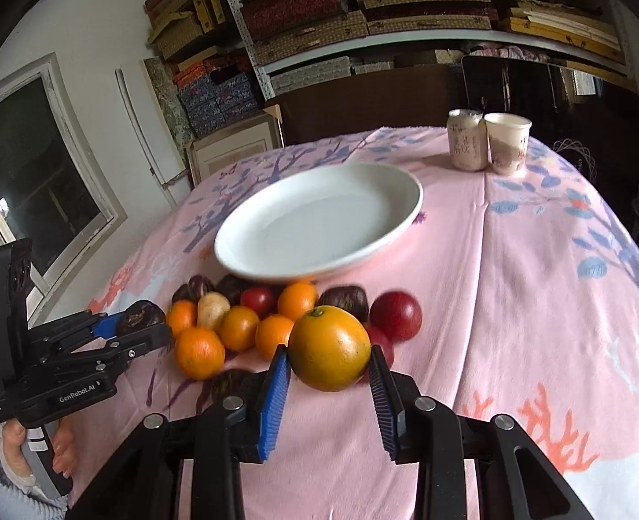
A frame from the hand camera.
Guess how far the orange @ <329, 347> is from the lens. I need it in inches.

About 4.0 in

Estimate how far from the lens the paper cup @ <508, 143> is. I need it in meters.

About 0.284 m

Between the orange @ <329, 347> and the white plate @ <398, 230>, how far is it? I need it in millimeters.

About 158 mm

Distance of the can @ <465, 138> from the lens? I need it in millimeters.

About 328 mm

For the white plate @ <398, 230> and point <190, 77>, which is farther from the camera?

Point <190, 77>

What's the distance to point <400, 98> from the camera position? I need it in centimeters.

About 98.3 cm

